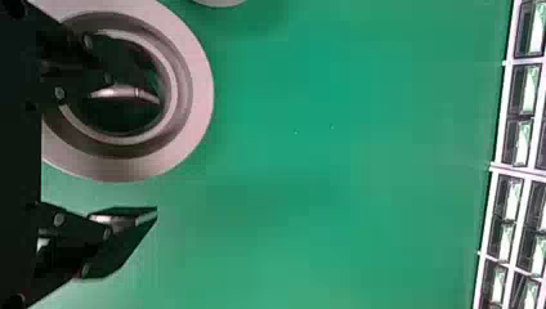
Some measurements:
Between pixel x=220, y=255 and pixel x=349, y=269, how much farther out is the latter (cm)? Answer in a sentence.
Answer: The difference in camera distance, pixel x=349, y=269 minus pixel x=220, y=255, is 8.8cm.
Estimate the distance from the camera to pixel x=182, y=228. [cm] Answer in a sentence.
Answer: The distance between the lens and pixel x=182, y=228 is 22.4cm.
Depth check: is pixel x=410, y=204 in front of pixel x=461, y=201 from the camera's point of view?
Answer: Yes.
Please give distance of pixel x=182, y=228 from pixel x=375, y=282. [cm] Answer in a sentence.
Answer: The vector from pixel x=182, y=228 to pixel x=375, y=282 has a length of 27.4cm.
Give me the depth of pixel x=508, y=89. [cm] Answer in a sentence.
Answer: The picture puts pixel x=508, y=89 at a depth of 41.6cm.
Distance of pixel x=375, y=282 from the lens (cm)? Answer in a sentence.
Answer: By my estimate, pixel x=375, y=282 is 36.6cm from the camera.
